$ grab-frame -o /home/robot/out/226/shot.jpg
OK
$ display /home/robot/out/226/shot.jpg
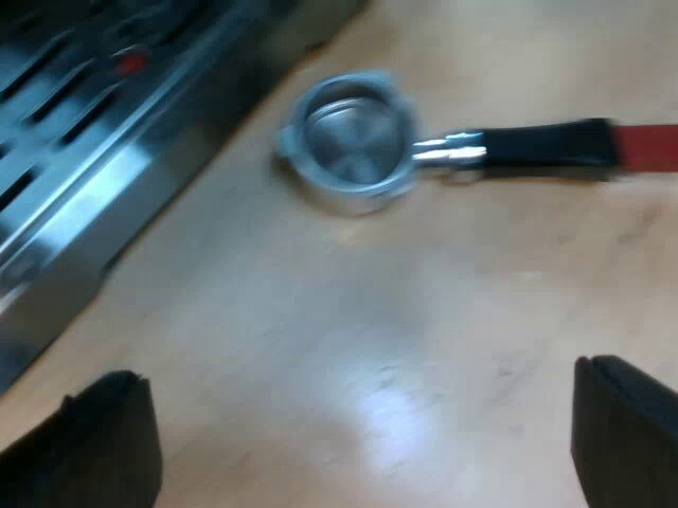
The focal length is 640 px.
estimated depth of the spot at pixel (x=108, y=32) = 10.8 inches
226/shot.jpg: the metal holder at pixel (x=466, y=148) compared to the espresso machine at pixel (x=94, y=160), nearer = the espresso machine
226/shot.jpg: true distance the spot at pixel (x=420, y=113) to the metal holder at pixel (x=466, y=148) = 1.7 inches
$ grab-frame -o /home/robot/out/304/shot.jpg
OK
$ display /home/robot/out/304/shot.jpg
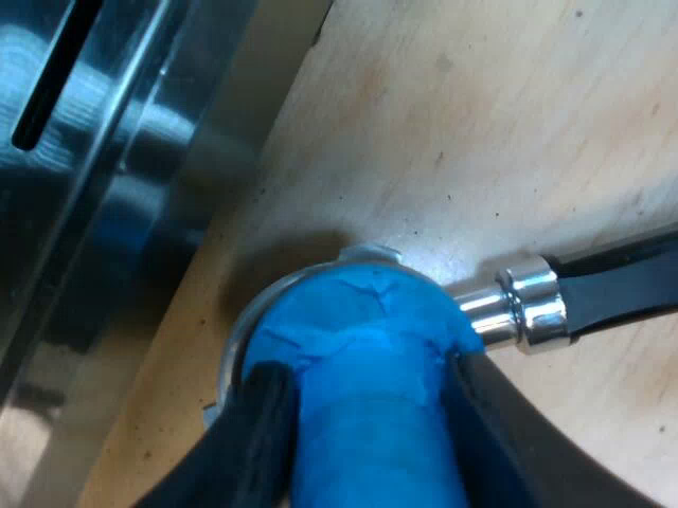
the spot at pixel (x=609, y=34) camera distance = 7.4 inches
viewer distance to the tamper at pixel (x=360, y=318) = 4.6 inches
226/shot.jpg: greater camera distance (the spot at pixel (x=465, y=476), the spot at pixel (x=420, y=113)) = the spot at pixel (x=420, y=113)
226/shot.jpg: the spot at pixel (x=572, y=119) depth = 13.7 inches
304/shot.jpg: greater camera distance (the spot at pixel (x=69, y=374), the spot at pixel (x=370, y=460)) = the spot at pixel (x=69, y=374)
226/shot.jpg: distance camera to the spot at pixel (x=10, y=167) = 9.9 inches
